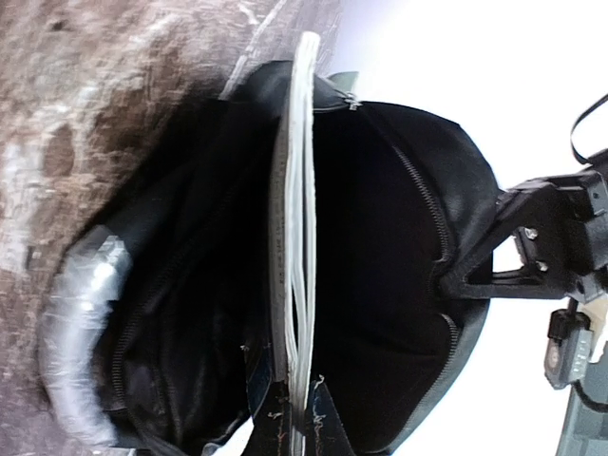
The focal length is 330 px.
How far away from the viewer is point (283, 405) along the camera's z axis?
7.7 centimetres

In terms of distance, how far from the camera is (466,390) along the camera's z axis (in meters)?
0.609

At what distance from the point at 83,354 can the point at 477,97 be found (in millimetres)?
750

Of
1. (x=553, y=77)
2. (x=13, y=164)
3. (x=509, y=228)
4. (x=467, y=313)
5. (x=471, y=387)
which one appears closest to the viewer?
(x=13, y=164)

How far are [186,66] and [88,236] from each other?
0.085 metres

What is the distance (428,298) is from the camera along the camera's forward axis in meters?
0.187

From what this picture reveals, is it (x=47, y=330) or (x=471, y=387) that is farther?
(x=471, y=387)

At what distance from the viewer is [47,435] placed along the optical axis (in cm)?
9.4

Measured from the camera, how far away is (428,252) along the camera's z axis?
182mm

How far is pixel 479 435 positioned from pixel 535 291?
67.1 cm

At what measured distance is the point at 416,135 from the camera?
0.548ft

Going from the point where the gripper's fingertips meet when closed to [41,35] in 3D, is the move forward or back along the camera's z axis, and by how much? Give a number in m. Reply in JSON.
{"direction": "back", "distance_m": 0.041}

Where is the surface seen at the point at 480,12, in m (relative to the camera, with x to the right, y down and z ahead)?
(0.322, -0.375, 0.416)

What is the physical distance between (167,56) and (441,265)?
0.580ft

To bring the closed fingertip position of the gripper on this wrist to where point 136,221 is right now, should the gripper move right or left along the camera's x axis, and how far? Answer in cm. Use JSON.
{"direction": "left", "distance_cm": 5.8}

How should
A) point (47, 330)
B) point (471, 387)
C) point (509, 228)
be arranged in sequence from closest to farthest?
point (47, 330)
point (509, 228)
point (471, 387)

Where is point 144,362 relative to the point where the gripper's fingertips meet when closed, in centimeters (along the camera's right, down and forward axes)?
(-5.9, 0.0, 1.7)

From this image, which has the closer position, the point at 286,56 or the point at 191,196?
the point at 191,196

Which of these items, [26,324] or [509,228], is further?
[509,228]

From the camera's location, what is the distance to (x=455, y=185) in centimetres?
15.5

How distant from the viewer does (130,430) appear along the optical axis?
114 mm

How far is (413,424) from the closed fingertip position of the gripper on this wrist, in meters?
0.135

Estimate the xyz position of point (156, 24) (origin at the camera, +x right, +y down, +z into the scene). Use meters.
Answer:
(-0.051, -0.074, 0.095)

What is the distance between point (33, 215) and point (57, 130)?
0.026 meters

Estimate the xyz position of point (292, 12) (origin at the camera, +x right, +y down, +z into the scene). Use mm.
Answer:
(-3, -187, 240)

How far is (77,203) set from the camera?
0.308 ft

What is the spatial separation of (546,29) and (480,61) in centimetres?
15.4
